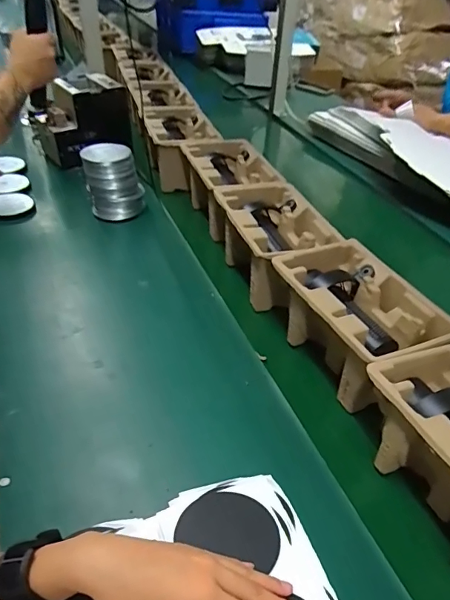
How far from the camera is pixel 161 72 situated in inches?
58.92

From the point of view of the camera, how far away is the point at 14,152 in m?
1.16

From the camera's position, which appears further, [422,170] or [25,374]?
[422,170]

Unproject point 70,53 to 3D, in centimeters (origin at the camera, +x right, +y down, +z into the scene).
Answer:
(-66.2, -98.6, 220.5)

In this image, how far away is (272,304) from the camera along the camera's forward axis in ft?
2.39

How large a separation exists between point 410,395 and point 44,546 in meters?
0.37

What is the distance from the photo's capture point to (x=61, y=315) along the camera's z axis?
2.245ft

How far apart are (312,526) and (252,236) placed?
41.1 cm

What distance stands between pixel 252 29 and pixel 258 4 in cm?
10.4

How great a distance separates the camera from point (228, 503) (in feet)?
1.33

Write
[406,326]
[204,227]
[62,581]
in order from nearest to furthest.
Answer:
1. [62,581]
2. [406,326]
3. [204,227]

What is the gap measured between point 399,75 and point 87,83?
1.43m

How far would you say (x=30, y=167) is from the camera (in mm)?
1091

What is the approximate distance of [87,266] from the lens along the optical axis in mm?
795

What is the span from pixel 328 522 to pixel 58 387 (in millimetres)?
375

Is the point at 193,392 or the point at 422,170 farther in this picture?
the point at 422,170

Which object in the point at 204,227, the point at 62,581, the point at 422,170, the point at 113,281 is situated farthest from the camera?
the point at 422,170

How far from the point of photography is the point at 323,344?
63.2 centimetres

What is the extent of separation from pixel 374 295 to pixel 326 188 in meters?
1.80

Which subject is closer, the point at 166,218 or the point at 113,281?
the point at 113,281

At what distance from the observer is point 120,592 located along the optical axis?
0.925 feet

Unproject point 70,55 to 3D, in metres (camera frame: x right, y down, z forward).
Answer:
(-0.655, -0.974, 2.191)

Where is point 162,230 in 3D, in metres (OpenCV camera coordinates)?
(-0.123, -0.114, 0.936)
